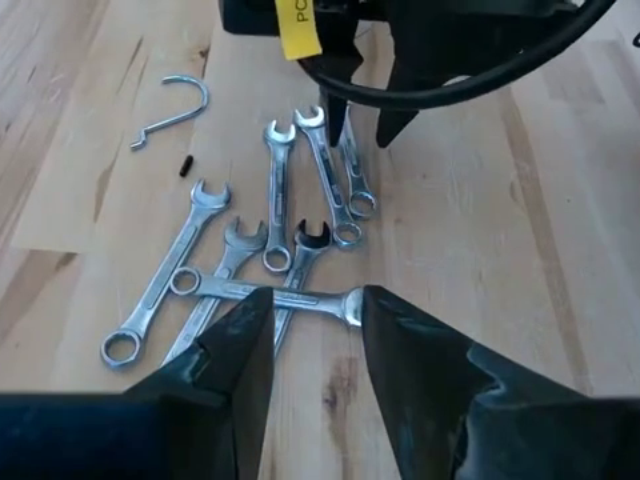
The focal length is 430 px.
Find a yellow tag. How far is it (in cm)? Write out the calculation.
Position in the image: (300, 27)
Edge pixels: (280, 31), (315, 25)
Size in pixels = √((315 − 280)² + (31 − 25)²) = 36 px
Physical size ≈ 1.5 cm
Distance from the camera = focal length × physical size ÷ size in pixels = 430 × 1.5 ÷ 36 = 17.9 cm
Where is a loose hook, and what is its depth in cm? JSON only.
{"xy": [171, 122], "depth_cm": 28.8}
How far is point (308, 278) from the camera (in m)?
0.240
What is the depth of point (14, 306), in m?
0.221
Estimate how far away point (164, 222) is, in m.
0.252
